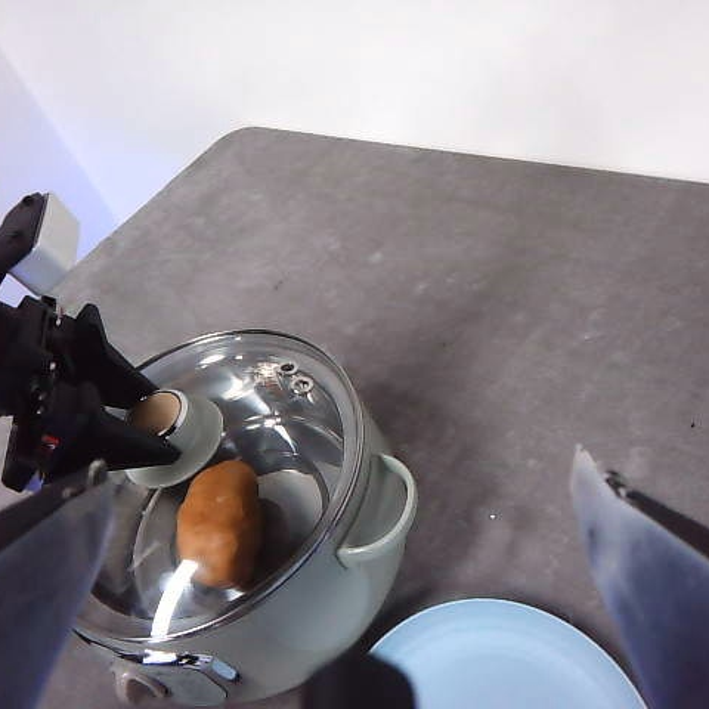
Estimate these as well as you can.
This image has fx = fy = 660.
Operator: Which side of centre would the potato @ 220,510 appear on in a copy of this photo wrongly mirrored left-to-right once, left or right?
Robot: right
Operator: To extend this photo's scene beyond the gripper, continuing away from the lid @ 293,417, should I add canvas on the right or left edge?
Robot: right
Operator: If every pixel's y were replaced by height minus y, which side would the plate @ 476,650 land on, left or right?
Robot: right
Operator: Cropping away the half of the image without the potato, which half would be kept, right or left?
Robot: left
